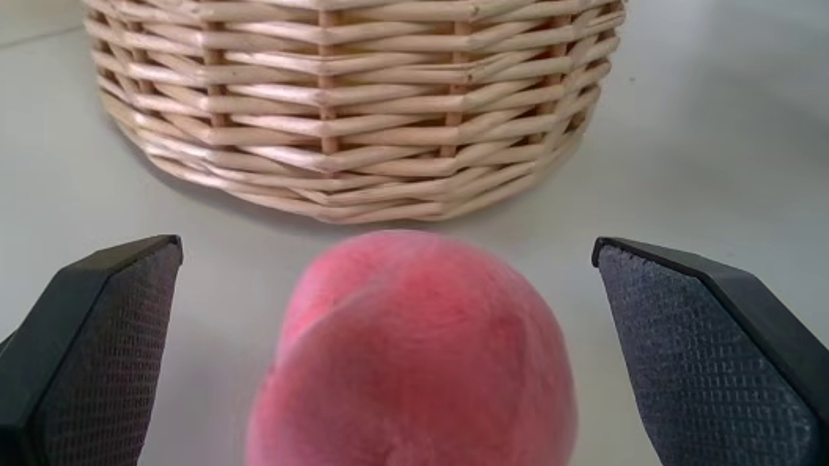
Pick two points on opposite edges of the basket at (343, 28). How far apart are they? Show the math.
Actual size: about 16.9 cm
Edge pixels: (87, 28), (617, 28)
Size in pixels = 617 - 87 = 530 px
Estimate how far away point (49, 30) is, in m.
0.297
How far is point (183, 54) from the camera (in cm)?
17.3
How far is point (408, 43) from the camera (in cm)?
15.8
